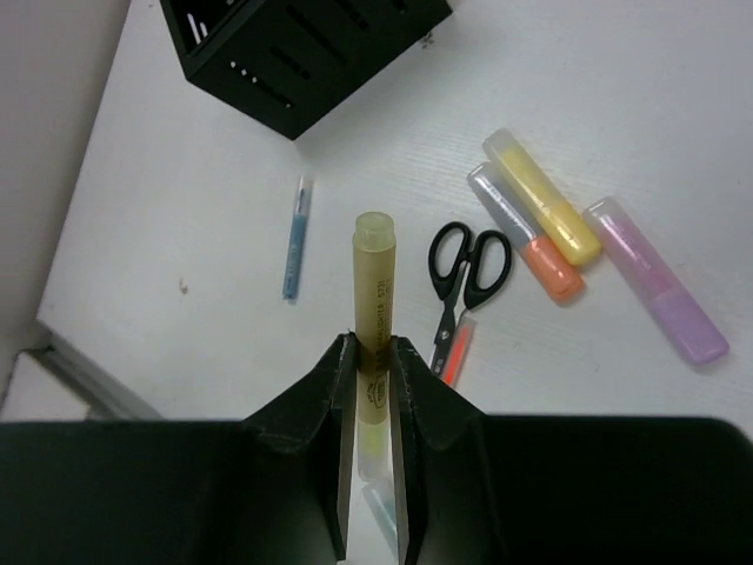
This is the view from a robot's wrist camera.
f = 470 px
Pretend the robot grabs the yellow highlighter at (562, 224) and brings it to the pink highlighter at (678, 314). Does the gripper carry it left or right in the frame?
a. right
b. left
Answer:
a
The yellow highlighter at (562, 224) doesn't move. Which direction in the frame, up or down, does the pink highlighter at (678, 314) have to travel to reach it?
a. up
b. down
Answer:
a
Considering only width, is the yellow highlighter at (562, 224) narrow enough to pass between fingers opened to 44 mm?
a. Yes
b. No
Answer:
a
